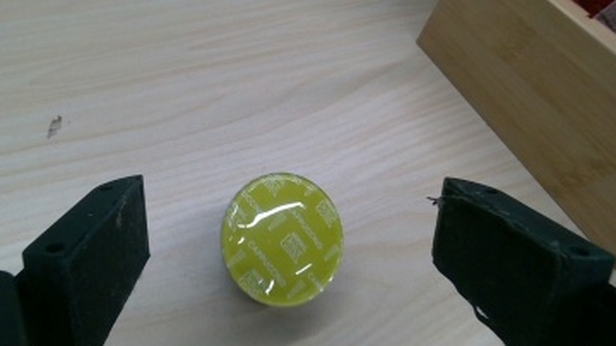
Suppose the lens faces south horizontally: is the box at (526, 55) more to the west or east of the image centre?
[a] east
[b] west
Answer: b
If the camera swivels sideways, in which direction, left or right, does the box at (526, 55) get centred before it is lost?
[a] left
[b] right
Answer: b
